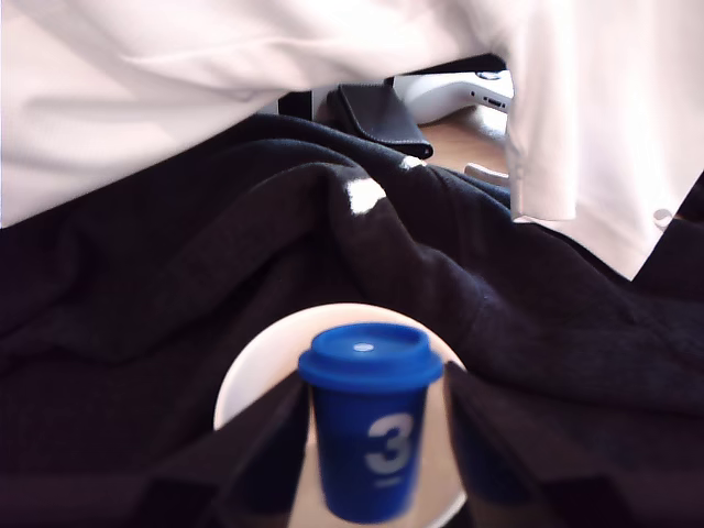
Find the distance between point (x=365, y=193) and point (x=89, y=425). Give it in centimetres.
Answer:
16.8
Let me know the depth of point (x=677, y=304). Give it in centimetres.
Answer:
29.2
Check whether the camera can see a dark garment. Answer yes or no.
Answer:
yes
